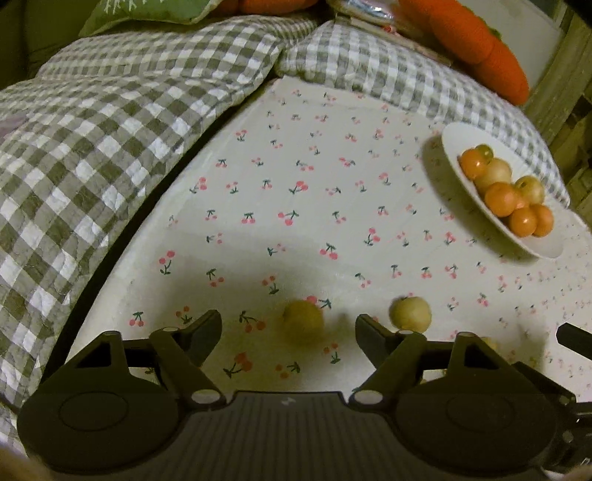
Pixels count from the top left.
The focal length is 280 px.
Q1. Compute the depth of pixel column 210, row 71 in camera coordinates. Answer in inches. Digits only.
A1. 10.7

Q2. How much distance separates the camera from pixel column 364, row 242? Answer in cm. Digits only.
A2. 21.5

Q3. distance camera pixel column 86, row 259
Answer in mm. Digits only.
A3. 153

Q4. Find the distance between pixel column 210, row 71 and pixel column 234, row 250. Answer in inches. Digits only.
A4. 9.4

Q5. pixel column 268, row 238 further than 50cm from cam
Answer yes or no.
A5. no

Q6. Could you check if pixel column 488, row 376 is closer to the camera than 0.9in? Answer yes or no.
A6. no

